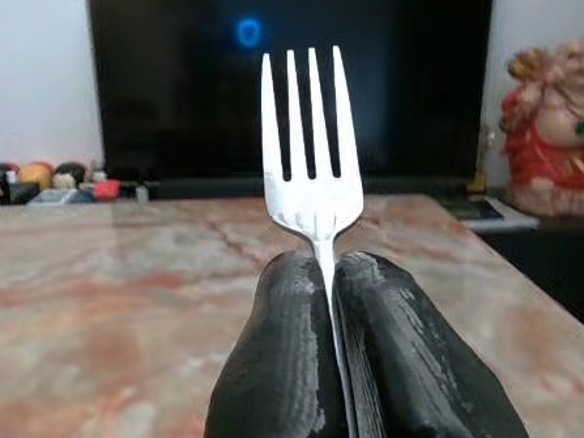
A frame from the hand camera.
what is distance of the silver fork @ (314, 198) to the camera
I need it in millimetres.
124 mm
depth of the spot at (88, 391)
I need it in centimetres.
39.5 cm
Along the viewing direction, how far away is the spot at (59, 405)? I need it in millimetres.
378 mm
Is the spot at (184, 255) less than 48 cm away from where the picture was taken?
No
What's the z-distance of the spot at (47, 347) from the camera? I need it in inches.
18.0 in
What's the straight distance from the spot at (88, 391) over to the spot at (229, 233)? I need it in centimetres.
38.8 cm
